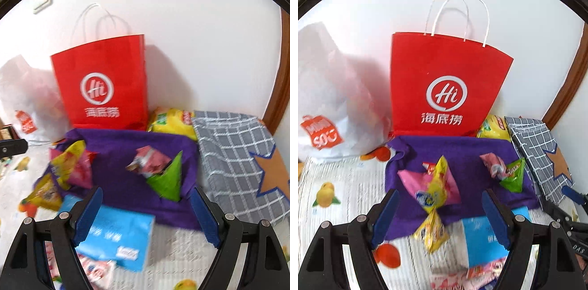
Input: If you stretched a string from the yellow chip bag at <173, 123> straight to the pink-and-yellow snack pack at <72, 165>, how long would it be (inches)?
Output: 10.6 inches.
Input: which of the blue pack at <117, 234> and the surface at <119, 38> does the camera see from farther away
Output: The surface at <119, 38>.
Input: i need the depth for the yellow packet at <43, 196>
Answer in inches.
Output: 7.3 inches.
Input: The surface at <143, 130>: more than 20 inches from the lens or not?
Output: No.
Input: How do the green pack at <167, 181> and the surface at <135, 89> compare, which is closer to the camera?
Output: The green pack at <167, 181>.
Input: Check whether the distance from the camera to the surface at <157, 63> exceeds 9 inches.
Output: Yes.
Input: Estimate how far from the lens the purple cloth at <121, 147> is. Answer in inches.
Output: 13.9 inches.
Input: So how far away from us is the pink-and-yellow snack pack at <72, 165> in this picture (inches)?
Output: 9.8 inches.
